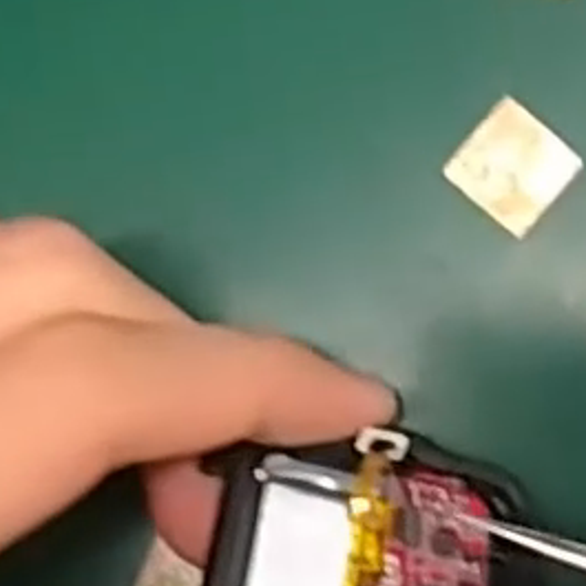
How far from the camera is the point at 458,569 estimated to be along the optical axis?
179mm

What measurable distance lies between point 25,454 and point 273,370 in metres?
0.04

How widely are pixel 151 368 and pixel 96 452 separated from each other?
0.01 meters

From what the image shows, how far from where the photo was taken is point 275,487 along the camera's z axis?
0.18 metres

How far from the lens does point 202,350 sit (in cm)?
16.1

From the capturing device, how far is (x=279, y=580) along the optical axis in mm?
173

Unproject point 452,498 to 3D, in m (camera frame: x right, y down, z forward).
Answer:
(0.023, 0.029, 0.184)

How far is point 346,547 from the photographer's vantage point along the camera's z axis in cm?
17.7

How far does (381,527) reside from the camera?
17.9 centimetres

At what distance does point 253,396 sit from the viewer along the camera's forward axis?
0.16 metres

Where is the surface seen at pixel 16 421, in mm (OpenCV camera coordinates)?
(-30, 14, 144)

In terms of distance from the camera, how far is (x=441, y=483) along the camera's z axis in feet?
0.61

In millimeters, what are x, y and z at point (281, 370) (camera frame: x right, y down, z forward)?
(-1, 10, 168)

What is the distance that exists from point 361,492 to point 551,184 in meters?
0.05

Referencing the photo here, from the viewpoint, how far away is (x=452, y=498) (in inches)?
7.25
